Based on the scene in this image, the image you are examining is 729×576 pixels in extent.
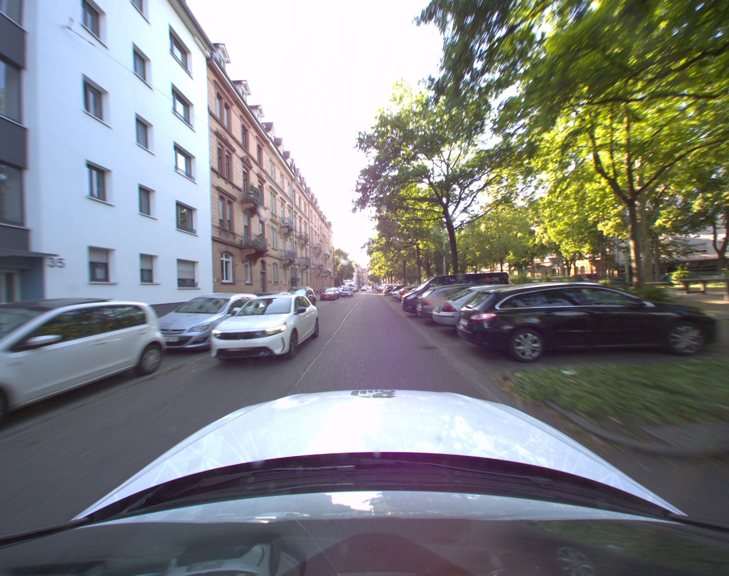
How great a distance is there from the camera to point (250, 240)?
69.0 feet

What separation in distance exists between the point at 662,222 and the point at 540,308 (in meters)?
38.1

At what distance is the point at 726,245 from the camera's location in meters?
31.4

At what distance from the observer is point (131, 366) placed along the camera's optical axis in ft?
16.3

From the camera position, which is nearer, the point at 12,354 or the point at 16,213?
the point at 12,354

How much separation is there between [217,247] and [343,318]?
1056cm

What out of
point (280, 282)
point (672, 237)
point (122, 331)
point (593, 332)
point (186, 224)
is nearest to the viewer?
point (122, 331)

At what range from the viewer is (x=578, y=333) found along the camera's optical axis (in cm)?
540

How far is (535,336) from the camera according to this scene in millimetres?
5294

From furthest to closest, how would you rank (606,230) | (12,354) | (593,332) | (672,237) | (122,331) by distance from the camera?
1. (672,237)
2. (606,230)
3. (593,332)
4. (122,331)
5. (12,354)

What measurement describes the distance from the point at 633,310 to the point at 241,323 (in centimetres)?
772

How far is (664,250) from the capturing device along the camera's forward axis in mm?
37176

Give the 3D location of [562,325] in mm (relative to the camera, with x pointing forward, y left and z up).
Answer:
(5190, -3661, -742)

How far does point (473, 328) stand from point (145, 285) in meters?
13.4

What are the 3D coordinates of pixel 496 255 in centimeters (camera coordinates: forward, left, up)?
(2825, -1319, 316)

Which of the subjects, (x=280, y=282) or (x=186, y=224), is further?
(x=280, y=282)

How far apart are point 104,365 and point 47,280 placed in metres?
6.72

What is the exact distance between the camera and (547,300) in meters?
5.32

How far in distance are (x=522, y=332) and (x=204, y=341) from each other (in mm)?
7530

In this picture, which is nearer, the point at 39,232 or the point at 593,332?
the point at 593,332

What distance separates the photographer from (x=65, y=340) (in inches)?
154

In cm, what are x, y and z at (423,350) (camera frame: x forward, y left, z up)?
(663, -130, -153)

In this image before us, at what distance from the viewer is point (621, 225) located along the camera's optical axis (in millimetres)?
33550
